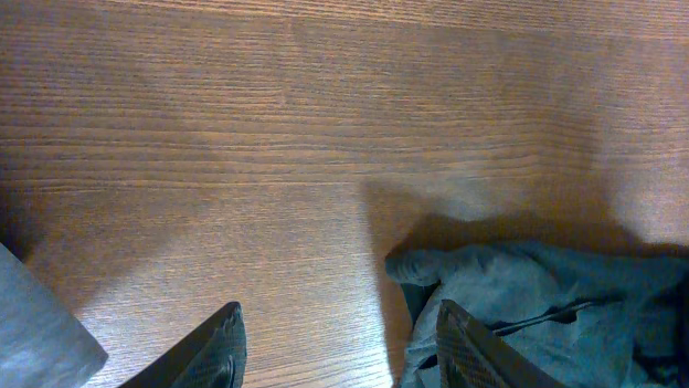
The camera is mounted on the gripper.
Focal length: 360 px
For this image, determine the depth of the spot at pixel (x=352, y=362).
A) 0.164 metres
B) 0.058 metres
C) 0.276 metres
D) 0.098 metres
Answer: C
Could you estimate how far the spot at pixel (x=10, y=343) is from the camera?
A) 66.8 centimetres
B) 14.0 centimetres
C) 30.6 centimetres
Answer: B
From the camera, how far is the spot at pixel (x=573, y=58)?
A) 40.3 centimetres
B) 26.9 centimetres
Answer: B
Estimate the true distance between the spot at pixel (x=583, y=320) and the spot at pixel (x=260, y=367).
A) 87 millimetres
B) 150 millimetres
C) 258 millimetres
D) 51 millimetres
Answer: C
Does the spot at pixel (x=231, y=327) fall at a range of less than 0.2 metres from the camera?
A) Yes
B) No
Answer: A
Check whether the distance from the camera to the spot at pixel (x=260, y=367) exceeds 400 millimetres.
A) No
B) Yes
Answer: A
